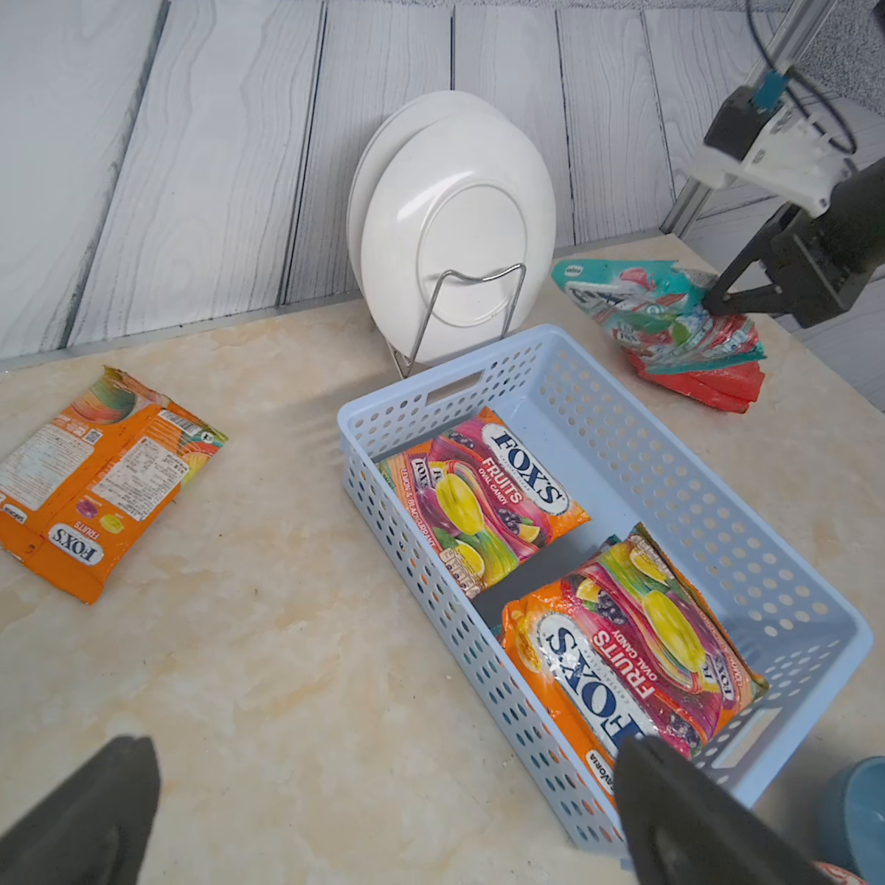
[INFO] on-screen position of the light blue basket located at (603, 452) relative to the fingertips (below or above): Above
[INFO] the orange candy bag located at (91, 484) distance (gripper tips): 362 millimetres
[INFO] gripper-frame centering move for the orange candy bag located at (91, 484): Left 217 millimetres, down 97 millimetres
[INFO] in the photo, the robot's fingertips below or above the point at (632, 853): Above
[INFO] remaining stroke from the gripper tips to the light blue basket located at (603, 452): 369 millimetres
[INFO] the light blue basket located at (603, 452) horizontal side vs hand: Right
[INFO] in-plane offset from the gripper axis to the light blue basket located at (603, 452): Right 225 millimetres, down 116 millimetres
